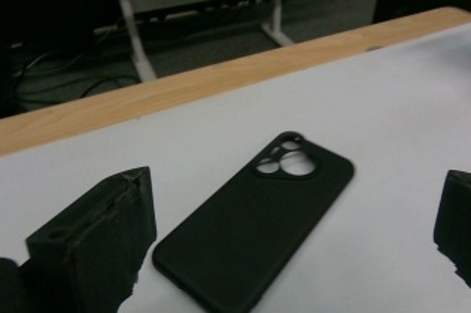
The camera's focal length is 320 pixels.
Prompt: How wide is the case at x=255, y=221, so I know how far to open the claw? A rough figure will do. Reply in plain English.
Response: 8 centimetres or so.

Prompt: What depth would a depth sensor at the camera report for the case at x=255, y=221? A rough figure will do. Reply in plain English.
Response: It's 23 centimetres away.

